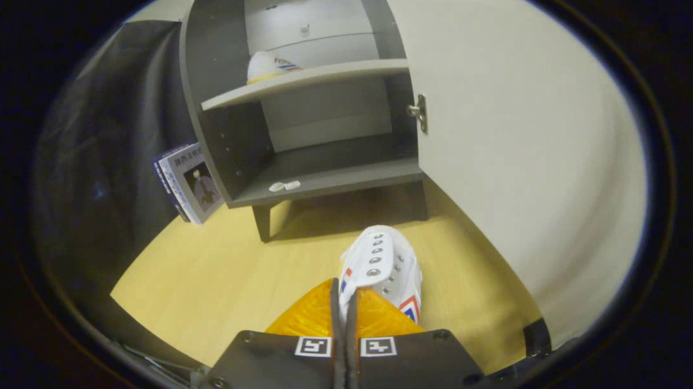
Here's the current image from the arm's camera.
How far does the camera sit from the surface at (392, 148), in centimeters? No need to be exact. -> about 45 cm
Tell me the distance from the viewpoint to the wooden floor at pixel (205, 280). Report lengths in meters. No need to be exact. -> about 0.32 m
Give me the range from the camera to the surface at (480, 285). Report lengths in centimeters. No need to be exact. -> about 24 cm
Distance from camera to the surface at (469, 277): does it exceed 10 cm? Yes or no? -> yes
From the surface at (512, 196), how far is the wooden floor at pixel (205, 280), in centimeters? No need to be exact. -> about 50 cm
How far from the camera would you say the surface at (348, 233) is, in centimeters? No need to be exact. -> about 41 cm
